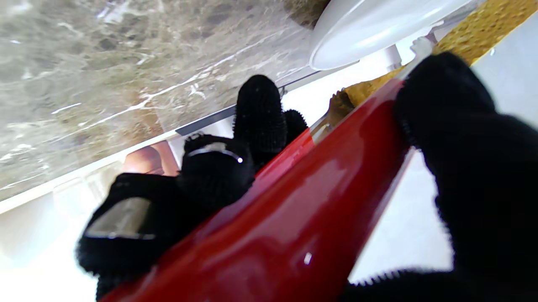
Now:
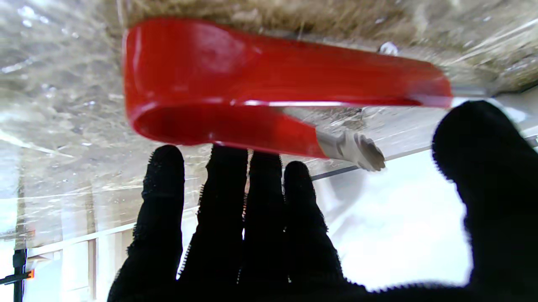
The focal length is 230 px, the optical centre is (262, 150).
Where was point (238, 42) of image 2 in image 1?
moved
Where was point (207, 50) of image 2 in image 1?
moved
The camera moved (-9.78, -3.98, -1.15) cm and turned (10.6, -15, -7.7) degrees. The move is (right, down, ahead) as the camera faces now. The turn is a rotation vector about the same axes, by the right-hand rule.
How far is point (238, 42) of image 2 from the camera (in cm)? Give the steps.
Match in image 1: it moved, so can't triangulate
Depth by eye ~ 6.5 cm
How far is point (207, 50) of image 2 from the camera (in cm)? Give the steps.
Match in image 1: it moved, so can't triangulate
Depth by eye ~ 6.2 cm
